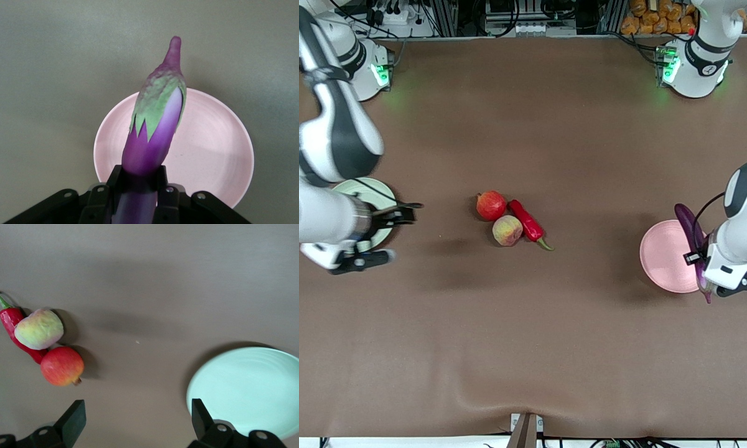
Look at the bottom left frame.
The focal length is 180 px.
State the lateral offset of the pomegranate at (62, 365) with respect to the gripper tips. Report lengths in centimeters. Leave out the unit. Count right as positive.
-15.5

How far is the peach at (39, 329) displaced vertically from the end effector's aim, in the end effector frame (centimeters)? Leave out the unit. Count down as positive.
-5.5

Relative to my gripper, is the green plate at (248, 391) on the left or the right?
right

From the jaws, how far left or right is the peach at (39, 329) (centimeters)? Leave out the unit. Positive means right.
-18.0

How much does the wrist need to advance for the fingertips to be even with the pomegranate at (62, 365) (centimeters)? Leave out the unit.
17.8

